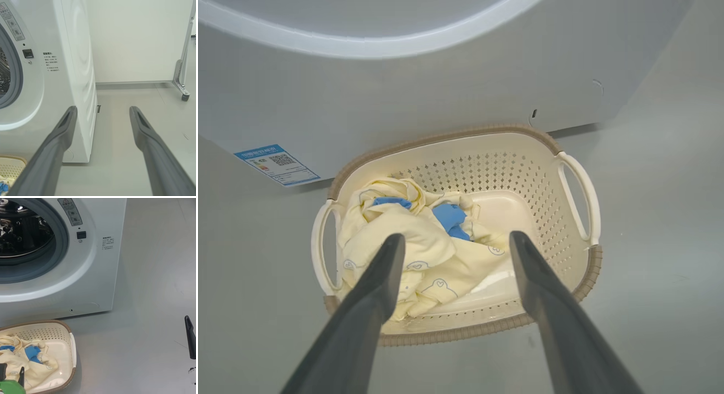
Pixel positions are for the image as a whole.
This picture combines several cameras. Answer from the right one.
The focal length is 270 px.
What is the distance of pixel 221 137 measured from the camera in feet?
1.065

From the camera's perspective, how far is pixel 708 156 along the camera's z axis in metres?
0.469

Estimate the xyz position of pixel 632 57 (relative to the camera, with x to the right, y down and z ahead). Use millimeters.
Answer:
(218, -177, 349)

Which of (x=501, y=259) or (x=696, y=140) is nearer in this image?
(x=501, y=259)

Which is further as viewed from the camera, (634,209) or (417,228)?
(634,209)

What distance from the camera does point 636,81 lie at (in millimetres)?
392

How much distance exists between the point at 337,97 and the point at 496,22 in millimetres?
192

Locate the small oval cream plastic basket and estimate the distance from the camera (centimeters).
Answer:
[454,138], 34.4 centimeters

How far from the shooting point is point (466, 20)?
0.911 ft

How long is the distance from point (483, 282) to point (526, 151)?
0.190 m

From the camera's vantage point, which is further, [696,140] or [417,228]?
[696,140]

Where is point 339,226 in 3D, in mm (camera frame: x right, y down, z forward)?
(-139, 34, 299)

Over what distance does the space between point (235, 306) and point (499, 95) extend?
1.736 feet

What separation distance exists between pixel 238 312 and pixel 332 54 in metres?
0.429

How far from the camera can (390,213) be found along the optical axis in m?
0.272

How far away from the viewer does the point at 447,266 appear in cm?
35.2

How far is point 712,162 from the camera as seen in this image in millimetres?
464

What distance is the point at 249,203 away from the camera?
1.593 feet
